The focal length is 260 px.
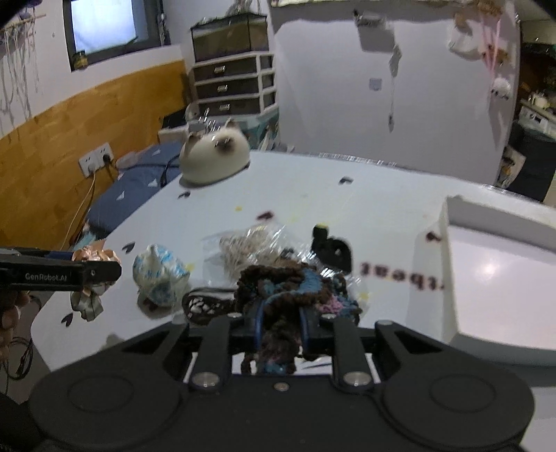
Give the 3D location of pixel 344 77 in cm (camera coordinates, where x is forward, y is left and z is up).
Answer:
(96.7, -27.4, 73.5)

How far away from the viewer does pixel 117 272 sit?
18.7cm

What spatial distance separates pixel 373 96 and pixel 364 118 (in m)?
0.119

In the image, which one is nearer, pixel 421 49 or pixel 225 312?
pixel 225 312

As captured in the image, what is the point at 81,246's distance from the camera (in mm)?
752

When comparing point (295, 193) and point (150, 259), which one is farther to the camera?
point (295, 193)

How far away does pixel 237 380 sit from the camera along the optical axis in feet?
0.183

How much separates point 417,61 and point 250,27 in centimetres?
70.9

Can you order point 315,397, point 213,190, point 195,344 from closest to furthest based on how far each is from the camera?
point 315,397, point 195,344, point 213,190

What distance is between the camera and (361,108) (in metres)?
1.034

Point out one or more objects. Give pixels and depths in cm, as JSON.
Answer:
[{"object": "white tray", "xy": [500, 275], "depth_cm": 29.6}]

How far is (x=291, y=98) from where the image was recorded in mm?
1129

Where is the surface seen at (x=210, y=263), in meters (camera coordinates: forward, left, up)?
(0.380, 0.111, -0.033)

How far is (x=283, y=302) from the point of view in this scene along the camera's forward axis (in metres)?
0.116

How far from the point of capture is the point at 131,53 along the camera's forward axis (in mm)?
828

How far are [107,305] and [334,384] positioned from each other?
401mm

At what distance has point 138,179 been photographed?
0.854 metres

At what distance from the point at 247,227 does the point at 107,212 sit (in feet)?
2.121
